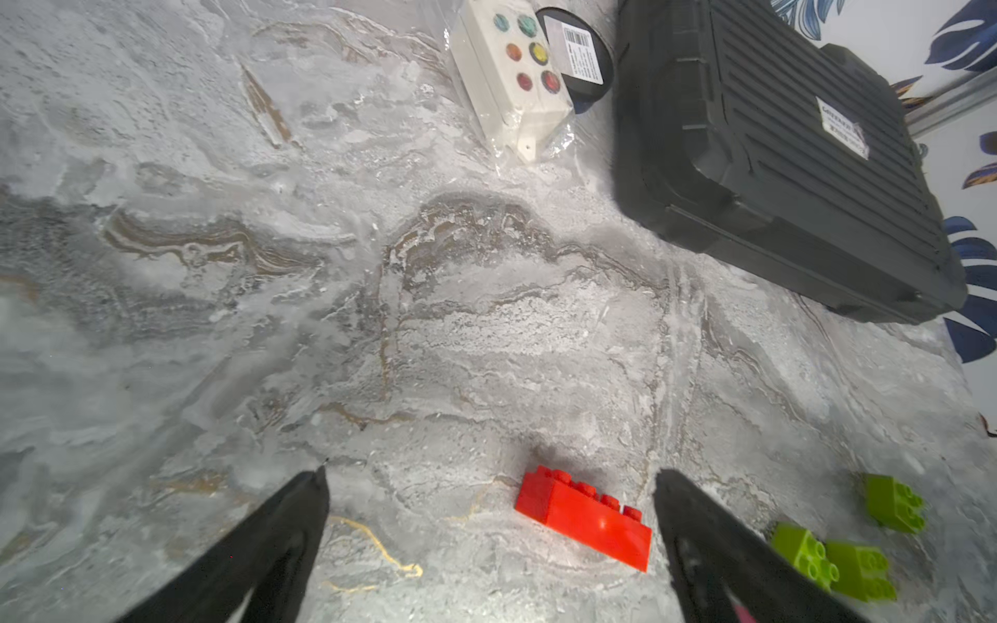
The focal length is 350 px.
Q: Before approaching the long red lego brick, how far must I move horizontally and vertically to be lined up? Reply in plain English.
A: Translate 0.046 m right and 0.079 m down.
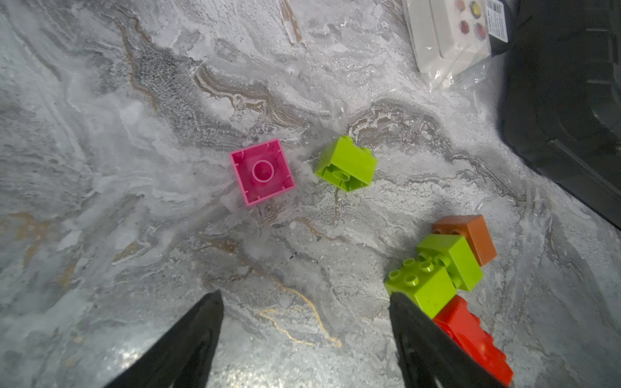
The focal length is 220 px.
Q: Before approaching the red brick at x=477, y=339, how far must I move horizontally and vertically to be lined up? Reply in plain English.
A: Translate 0.120 m right and 0.071 m down.
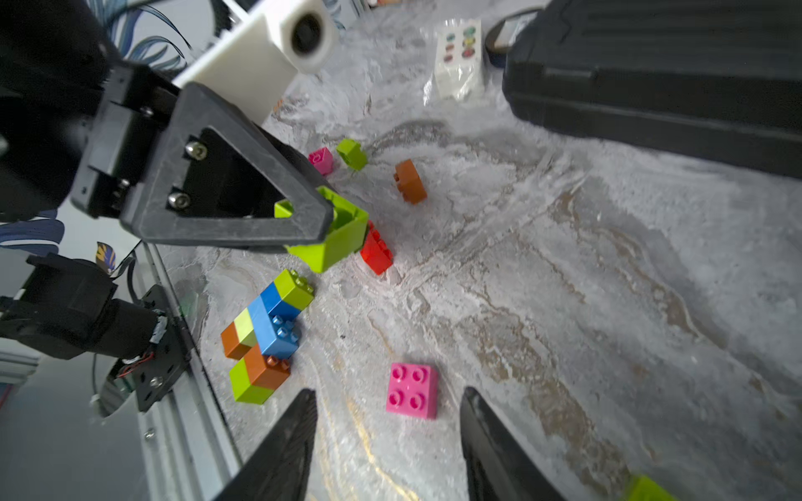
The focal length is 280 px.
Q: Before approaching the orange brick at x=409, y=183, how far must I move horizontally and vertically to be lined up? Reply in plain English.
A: Translate 0.019 m right and 0.012 m up.
